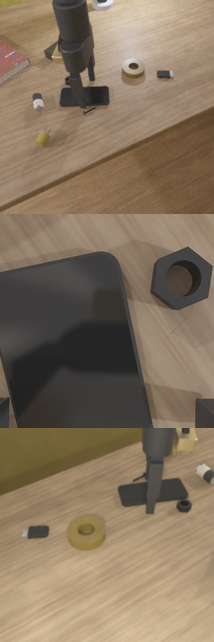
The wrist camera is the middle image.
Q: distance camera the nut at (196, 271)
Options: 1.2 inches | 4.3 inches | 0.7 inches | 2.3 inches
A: 4.3 inches
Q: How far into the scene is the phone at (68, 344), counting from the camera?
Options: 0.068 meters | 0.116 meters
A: 0.116 meters
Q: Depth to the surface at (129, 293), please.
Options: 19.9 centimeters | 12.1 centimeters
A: 12.1 centimeters
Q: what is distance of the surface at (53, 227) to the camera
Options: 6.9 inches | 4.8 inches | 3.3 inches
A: 4.8 inches
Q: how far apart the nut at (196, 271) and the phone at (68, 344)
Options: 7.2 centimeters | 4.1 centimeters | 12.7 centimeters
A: 7.2 centimeters
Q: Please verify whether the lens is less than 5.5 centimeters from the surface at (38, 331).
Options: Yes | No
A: No
